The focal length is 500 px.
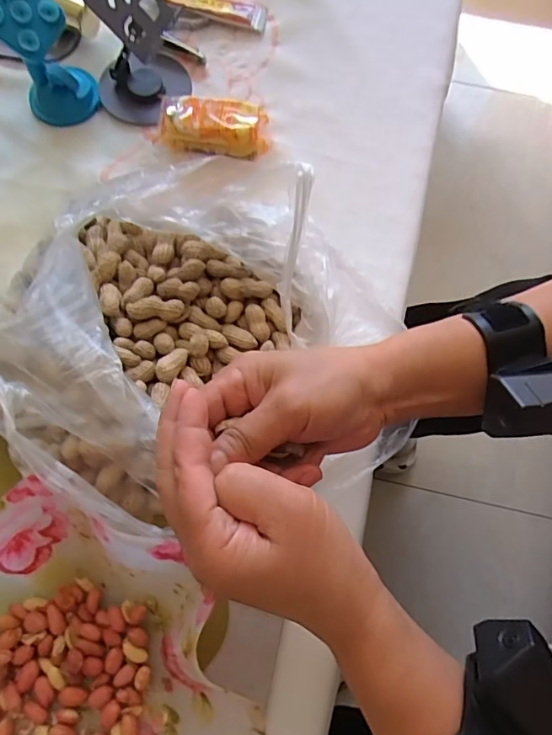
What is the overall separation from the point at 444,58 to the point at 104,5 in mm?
306

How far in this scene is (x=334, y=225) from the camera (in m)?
0.431

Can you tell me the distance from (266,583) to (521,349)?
0.624 ft

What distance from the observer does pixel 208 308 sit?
377 mm

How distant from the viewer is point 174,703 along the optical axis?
307 millimetres

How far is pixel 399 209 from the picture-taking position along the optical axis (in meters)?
0.438

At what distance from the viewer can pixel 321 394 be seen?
0.811ft

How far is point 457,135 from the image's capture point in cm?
96.0

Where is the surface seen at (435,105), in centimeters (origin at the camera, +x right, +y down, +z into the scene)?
(14.9, -24.4, 47.7)

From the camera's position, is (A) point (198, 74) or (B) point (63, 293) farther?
(A) point (198, 74)

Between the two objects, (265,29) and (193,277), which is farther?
(265,29)

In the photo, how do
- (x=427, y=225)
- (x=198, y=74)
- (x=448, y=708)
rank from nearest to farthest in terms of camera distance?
(x=448, y=708) → (x=198, y=74) → (x=427, y=225)

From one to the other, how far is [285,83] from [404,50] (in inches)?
4.86

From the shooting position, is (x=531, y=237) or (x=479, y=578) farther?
(x=531, y=237)

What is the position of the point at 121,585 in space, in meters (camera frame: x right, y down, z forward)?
(-0.103, 0.147, 0.328)

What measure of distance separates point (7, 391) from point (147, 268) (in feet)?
0.536

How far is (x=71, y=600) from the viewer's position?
32.1cm

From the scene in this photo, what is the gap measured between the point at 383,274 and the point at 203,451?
0.253 meters

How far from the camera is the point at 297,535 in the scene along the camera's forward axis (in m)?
0.208

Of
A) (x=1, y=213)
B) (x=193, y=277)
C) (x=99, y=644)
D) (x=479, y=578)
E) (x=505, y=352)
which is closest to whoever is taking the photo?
(x=505, y=352)

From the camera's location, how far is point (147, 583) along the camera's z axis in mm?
325

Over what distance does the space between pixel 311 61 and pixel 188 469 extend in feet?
1.448

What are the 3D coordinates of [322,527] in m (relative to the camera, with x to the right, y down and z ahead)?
(0.020, 0.070, 0.213)
